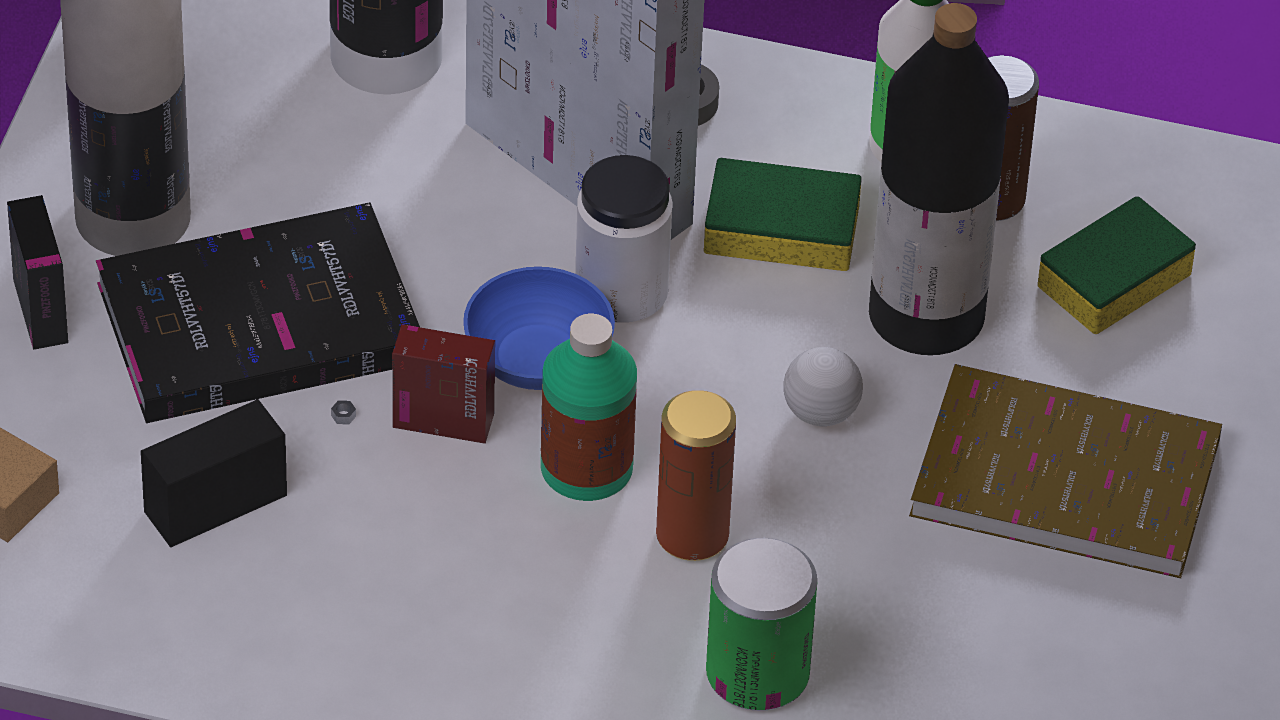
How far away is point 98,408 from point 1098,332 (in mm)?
750

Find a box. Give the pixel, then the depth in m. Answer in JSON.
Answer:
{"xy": [37, 272], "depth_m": 4.110}

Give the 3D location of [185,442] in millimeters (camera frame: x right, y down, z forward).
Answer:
(-326, 59, 4022)

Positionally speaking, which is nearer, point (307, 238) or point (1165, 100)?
point (307, 238)

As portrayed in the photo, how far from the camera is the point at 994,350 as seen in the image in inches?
165.28

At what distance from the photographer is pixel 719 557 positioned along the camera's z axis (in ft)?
12.846

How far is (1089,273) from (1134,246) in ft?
0.150

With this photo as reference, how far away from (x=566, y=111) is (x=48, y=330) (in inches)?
16.63

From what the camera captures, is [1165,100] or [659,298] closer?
[659,298]

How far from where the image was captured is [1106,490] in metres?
4.083

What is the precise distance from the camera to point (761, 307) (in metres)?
4.221

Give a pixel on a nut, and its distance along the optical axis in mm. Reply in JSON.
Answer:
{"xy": [343, 407], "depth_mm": 4136}

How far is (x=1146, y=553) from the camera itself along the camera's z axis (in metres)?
4.045

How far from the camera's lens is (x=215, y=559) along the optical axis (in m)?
4.041

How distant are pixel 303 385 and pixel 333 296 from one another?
0.076 meters

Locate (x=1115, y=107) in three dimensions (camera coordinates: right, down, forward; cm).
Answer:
(48.4, -25.7, 569.9)

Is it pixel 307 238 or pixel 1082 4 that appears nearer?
pixel 307 238

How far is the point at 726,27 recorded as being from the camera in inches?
226.76

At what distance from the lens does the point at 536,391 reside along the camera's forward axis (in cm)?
415.8
